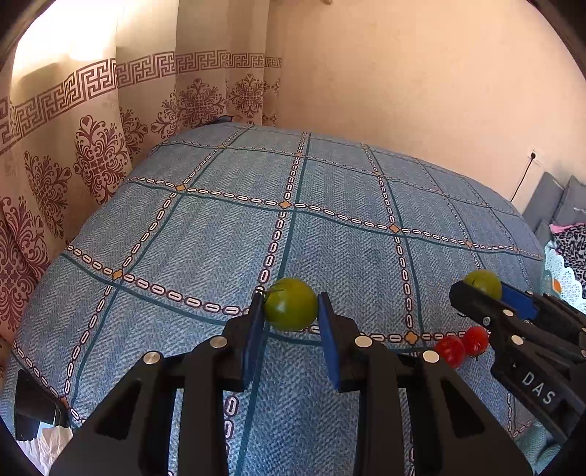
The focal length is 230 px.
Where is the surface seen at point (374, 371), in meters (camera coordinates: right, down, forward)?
(0.028, 0.042, 0.061)

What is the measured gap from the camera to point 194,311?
5.76 inches

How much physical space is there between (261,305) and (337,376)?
0.055 meters

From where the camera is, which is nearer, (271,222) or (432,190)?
(271,222)

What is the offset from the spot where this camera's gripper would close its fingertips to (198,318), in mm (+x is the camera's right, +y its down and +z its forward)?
(-65, 19, 12)

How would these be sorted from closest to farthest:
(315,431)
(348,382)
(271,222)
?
(348,382)
(315,431)
(271,222)

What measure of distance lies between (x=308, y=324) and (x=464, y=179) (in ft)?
1.731

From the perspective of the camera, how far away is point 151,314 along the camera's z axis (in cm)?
13.6

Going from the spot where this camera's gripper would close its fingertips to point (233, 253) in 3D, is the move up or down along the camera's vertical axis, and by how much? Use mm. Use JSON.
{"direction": "up", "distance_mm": 25}

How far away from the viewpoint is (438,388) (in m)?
0.048

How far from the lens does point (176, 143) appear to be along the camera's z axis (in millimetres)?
324

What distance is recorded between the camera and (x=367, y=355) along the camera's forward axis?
0.069 metres

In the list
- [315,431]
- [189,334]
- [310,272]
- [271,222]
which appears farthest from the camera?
[271,222]

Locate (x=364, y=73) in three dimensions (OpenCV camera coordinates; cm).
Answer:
(32.3, -74.3, 75.0)

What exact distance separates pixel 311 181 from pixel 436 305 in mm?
201

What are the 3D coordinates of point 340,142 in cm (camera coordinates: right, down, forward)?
(10.1, -19.9, 41.6)

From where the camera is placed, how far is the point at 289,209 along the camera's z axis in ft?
0.764

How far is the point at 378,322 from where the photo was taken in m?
0.159

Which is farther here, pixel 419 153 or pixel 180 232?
pixel 419 153

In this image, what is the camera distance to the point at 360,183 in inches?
11.57

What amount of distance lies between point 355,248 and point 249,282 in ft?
0.347

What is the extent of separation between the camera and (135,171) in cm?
25.6

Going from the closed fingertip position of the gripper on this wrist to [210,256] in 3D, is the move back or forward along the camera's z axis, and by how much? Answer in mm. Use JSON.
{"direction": "forward", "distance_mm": 51}

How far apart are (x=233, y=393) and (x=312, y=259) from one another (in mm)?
124

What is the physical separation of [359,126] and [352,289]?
99.1 cm

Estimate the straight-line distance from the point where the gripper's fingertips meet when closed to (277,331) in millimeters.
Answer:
30

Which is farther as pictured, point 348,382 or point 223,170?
point 223,170
